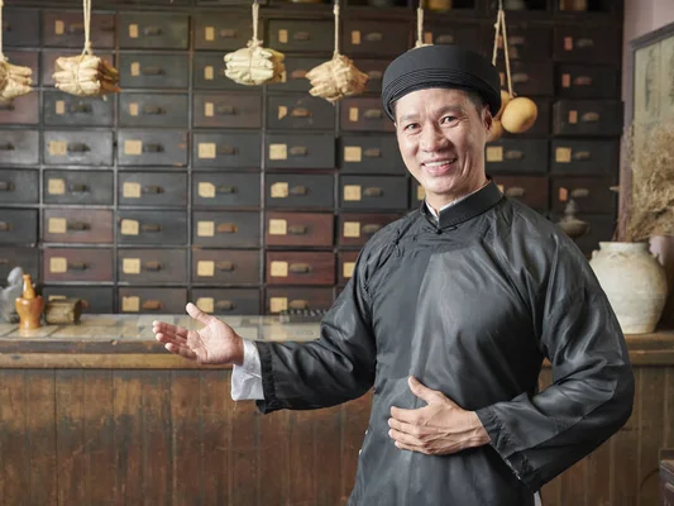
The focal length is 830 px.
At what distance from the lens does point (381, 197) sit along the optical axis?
460 centimetres

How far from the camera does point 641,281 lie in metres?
2.76

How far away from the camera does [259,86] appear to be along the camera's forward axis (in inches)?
178

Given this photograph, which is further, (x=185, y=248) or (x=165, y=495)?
(x=185, y=248)

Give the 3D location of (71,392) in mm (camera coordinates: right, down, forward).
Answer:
(-878, 462, 2725)

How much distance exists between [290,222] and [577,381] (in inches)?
136

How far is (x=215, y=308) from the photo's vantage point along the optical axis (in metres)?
4.58

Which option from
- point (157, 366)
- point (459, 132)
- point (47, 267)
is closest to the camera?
point (459, 132)

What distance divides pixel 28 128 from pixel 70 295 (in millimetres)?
937

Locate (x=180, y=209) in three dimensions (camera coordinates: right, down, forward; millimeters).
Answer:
(-865, -241, 4553)

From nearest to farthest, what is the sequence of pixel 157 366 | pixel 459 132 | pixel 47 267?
pixel 459 132, pixel 157 366, pixel 47 267

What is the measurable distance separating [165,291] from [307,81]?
1397 mm

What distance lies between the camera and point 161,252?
456 centimetres

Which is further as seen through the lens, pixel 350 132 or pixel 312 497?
pixel 350 132

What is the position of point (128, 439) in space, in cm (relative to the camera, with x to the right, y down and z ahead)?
(-69, 62, 274)

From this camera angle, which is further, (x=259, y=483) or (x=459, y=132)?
(x=259, y=483)

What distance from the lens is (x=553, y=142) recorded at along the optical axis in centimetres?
470

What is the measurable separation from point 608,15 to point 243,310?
265cm

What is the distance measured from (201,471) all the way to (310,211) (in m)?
2.09

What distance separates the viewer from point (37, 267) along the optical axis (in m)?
4.52

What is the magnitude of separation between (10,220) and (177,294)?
3.25 feet

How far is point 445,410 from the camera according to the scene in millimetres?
1224

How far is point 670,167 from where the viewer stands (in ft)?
9.02
